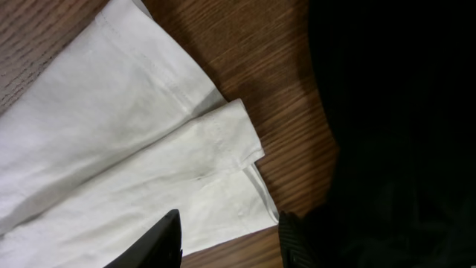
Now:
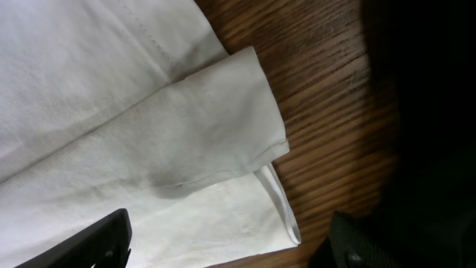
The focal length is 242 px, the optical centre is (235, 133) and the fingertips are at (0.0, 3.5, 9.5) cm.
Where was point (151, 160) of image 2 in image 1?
[181, 163]
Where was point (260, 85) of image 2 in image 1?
[245, 118]
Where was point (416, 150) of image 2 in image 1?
[343, 152]
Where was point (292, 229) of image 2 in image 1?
[272, 211]
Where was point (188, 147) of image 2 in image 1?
[204, 154]
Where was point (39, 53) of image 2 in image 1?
[117, 103]
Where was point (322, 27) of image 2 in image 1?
[278, 83]
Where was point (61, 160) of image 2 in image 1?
[128, 164]
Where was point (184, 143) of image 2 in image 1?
[202, 152]
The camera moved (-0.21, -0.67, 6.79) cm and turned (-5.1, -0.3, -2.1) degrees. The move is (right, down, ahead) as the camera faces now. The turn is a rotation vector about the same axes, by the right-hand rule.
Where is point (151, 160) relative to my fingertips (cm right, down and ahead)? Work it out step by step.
Match in image 1: (181, 163)
Lens distortion: small
Without the rotation = (181, 163) rotated by (5.1, 0.3, 2.1) degrees = (182, 139)
Disparity in x = 182 − 151 = 31 px
Pixels from centre = 182 − 235 = -53 px
Depth = (focal length × move right − pixels from centre × move ahead) ÷ disparity = (242 × (-0.21) − (-53) × 6.79) ÷ 31 = (-50.82 − (-359.87)) ÷ 31 = 309.05 ÷ 31 = 10.0 cm
Right of the camera = (x − centre x) × depth ÷ focal length = (151 − 235) × 10.0 ÷ 242 = -3.5 cm
Down from the camera = (y − centre y) × depth ÷ focal length = (160 − 133) × 10.0 ÷ 242 = 1.1 cm
From the fingertips = (right, down, depth) − fingertips = (-3.5, 1.1, 10.0) − (0.0, 3.5, 9.5) = (-3.5, -2.4, 0.5) cm
Between the fingers? no
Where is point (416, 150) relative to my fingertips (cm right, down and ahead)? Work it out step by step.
Match in image 1: (343, 152)
Lens distortion: small
Without the rotation = (343, 152) rotated by (5.1, 0.3, 2.1) degrees = (344, 134)
Disparity in x = 344 − 416 = -72 px
Pixels from centre = 344 − 235 = 109 px
Depth = (focal length × move right − pixels from centre × move ahead) ÷ disparity = (242 × (-0.21) − 109 × 6.79) ÷ (-72) = (-50.82 − 740.11) ÷ (-72) = -790.93 ÷ (-72) = 11.0 cm
Right of the camera = (x − centre x) × depth ÷ focal length = (416 − 235) × 11.0 ÷ 242 = 8.2 cm
Down from the camera = (y − centre y) × depth ÷ focal length = (150 − 133) × 11.0 ÷ 242 = 0.8 cm
From the fingertips = (right, down, depth) − fingertips = (8.2, 0.8, 11.0) − (0.0, 3.5, 9.5) = (8.2, -2.7, 1.5) cm
Between the fingers? no
